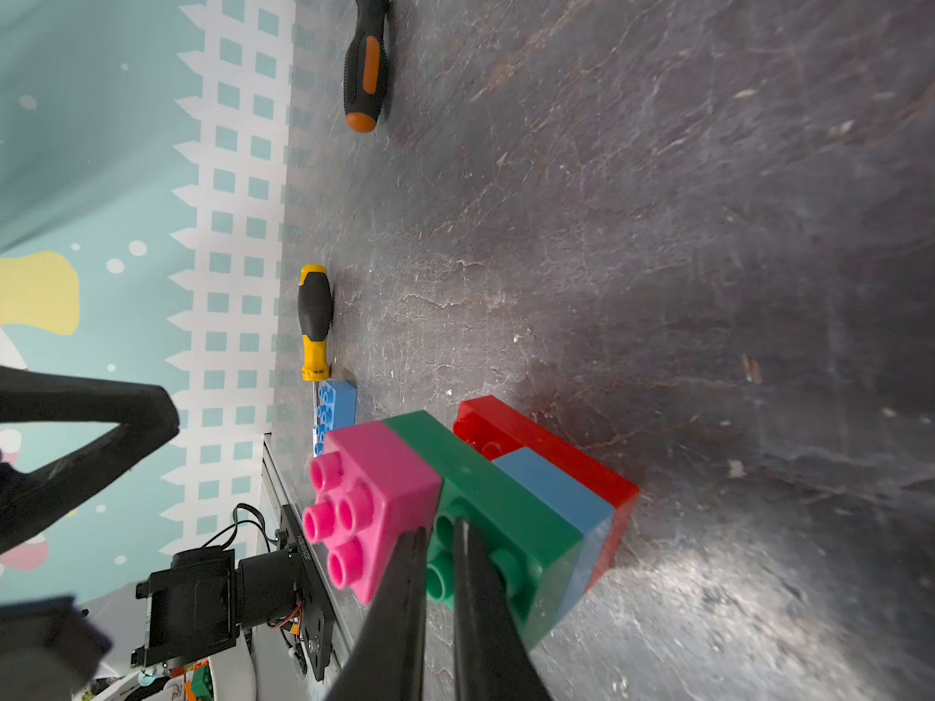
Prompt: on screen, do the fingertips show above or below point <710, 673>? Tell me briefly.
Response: The fingertips appear above point <710, 673> in the photo.

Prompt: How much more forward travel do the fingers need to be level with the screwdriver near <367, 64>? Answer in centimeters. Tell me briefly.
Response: 27.3 cm along the approach axis.

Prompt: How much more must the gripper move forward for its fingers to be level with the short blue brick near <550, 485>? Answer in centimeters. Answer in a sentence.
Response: I'd say 1.7 cm.

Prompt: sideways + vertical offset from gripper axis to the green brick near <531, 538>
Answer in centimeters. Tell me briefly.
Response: About 2.0 cm to the right and 1.3 cm up.

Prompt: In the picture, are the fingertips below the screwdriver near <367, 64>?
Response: Yes.

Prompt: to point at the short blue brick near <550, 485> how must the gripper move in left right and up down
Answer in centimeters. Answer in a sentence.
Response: Shift it 3.1 cm to the right and 0.7 cm up.

